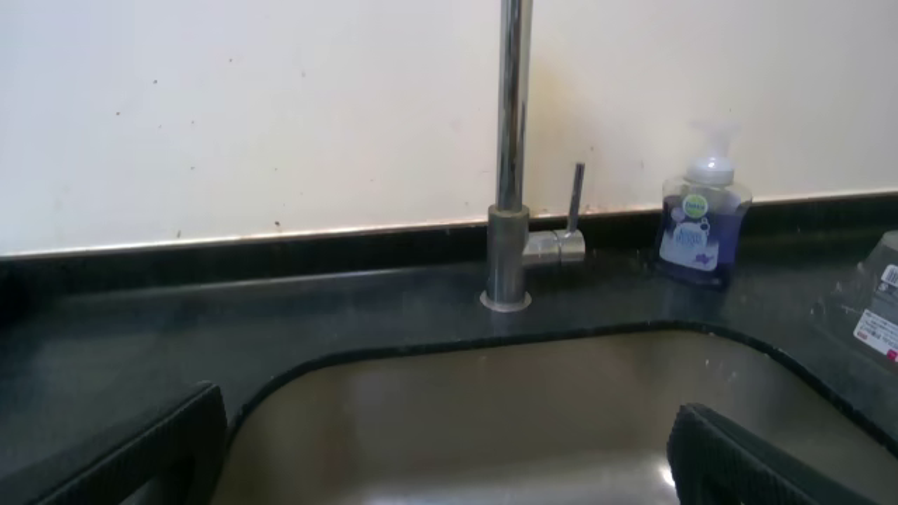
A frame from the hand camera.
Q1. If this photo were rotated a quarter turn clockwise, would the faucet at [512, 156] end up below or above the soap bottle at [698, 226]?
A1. above

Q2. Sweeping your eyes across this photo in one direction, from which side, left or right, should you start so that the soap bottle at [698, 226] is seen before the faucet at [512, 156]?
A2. right

